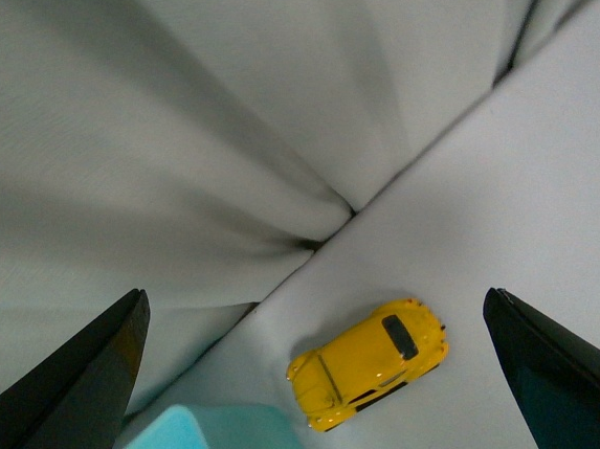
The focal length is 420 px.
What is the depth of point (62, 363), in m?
0.072
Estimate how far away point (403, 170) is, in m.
0.299
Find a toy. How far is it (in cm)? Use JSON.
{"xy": [370, 362], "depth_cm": 23.8}
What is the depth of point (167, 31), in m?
0.114
